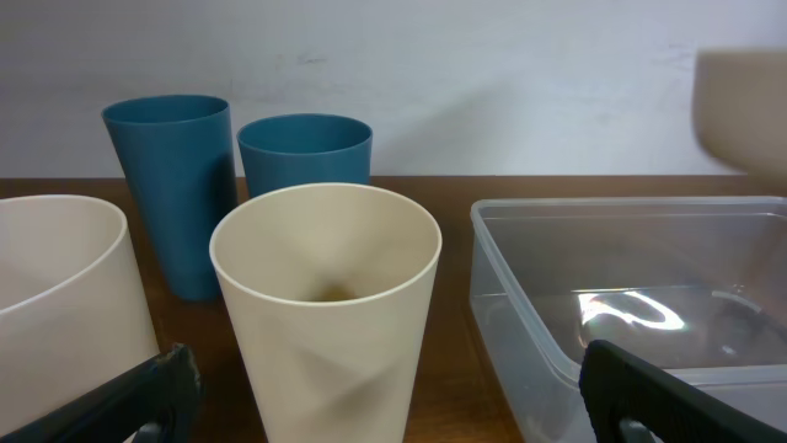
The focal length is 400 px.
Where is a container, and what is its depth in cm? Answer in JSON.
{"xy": [652, 275], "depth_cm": 39.1}
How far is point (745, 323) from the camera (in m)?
0.37
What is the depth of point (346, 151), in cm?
24.9
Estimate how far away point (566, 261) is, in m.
0.37
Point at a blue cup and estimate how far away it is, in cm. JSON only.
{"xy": [170, 134], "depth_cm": 28.0}
